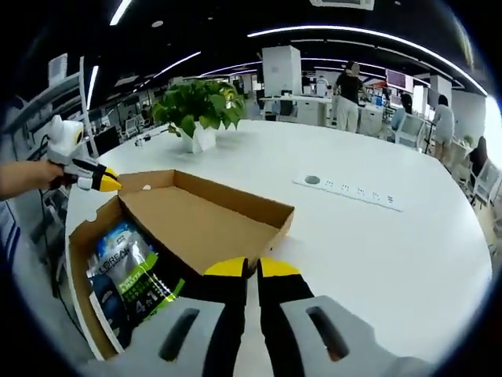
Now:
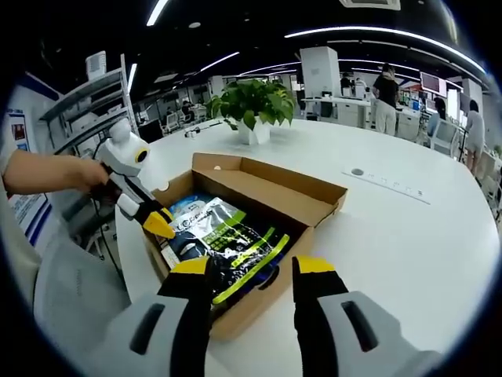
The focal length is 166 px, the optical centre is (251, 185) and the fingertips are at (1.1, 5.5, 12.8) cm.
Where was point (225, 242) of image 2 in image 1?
[136, 293]
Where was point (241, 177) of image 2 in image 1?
[172, 198]
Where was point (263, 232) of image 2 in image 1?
[173, 285]
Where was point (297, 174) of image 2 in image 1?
[235, 191]
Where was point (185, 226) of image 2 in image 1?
[106, 268]
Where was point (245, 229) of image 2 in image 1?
[155, 279]
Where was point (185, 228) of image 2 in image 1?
[106, 270]
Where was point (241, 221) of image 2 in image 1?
[153, 267]
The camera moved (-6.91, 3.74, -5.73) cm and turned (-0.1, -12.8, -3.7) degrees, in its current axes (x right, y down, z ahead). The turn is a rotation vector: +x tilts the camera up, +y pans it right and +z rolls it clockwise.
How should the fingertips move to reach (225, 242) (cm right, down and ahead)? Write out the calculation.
Match in image 1: (136, 293)
Lens distortion: too large to triangulate
Estimated depth ≈ 20.0 cm
Right of the camera ≈ -3.4 cm
Down from the camera ≈ 7.2 cm
From the fingertips = (right, down, depth) − fingertips = (-3.4, 7.2, 20.0) − (1.1, 5.5, 12.8) = (-4.5, 1.7, 7.2) cm
Is that point where the fingertips would close? no
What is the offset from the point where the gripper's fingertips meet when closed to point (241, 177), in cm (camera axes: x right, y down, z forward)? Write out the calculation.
Match in image 1: (172, 198)
Lens distortion: too large to triangulate
Estimated depth ≈ 38.1 cm
Right of the camera ≈ -2.5 cm
Down from the camera ≈ -1.8 cm
From the fingertips = (right, down, depth) − fingertips = (-2.5, -1.8, 38.1) − (1.1, 5.5, 12.8) = (-3.6, -7.3, 25.3) cm
Is that point where the fingertips would close? no
